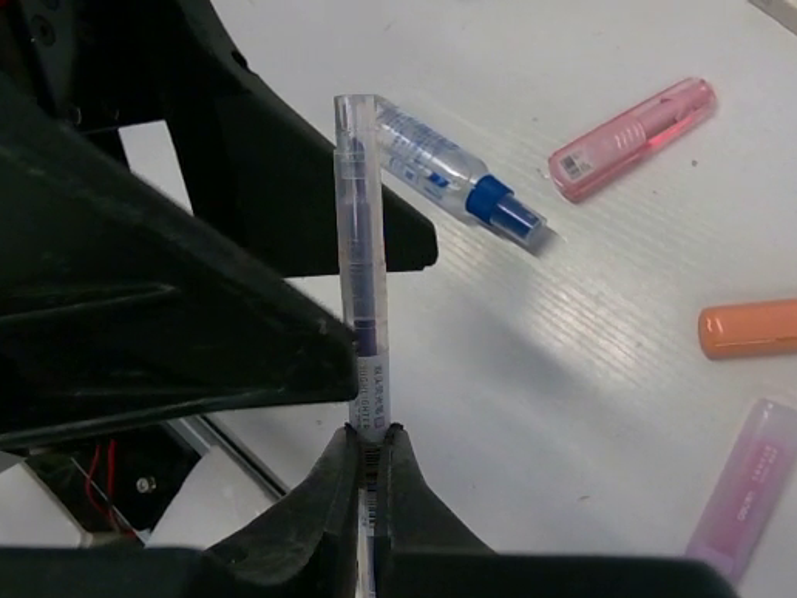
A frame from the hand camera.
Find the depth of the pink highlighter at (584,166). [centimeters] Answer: The depth is 31.3 cm.
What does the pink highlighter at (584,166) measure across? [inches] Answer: Looks like 1.0 in.
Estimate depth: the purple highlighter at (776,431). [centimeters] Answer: About 27.4 cm from the camera.
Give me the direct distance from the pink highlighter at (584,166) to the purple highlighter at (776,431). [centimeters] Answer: They're about 15.9 cm apart.
